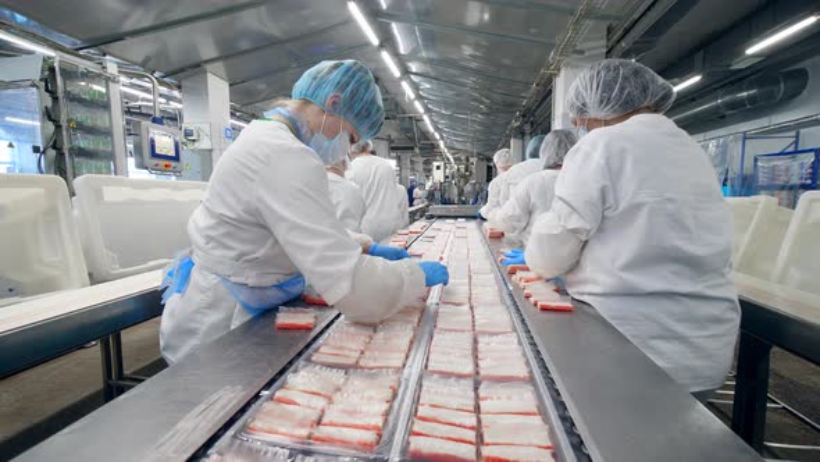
Input: Ignore everything else; how wide is the worker in white coverall at (x=644, y=227)?
Output: 0.6 metres.
Input: How much is the width of the white plastic bin at (x=132, y=223)?
Output: 0.7 metres.
Input: how far away is the worker in white coverall at (x=644, y=227) from the camera in this shot
Output: 1.3 metres.
